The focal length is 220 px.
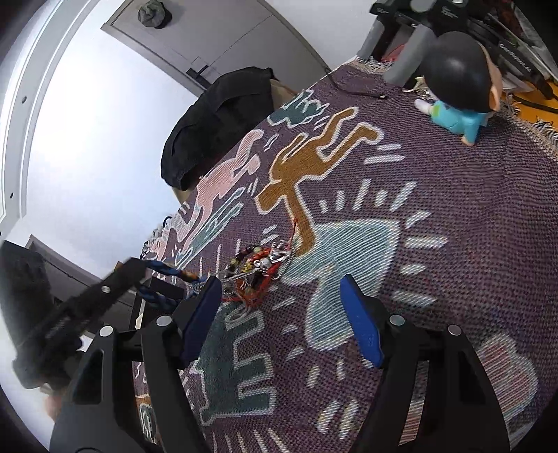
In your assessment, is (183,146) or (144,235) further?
(144,235)

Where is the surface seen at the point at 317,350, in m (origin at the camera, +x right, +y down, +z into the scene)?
(0.027, 0.091, 0.133)

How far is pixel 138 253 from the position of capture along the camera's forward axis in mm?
2085

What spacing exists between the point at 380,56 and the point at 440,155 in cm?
25.8

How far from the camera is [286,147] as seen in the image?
1.033 ft

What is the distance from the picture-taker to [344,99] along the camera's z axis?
27.1 cm

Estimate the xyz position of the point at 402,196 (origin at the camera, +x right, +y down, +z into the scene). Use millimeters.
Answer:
(96, -21, 147)

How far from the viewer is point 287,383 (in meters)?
0.132

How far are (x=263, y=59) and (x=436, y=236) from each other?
165.6cm

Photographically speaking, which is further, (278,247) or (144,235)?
(144,235)

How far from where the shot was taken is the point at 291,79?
4.508 ft

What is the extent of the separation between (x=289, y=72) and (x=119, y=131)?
1.424 m

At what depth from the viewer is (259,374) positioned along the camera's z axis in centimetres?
15.1

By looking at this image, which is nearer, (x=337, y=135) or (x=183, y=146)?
(x=337, y=135)

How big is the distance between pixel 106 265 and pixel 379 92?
3077mm

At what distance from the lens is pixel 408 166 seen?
0.154 meters

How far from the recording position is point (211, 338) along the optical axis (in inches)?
8.51
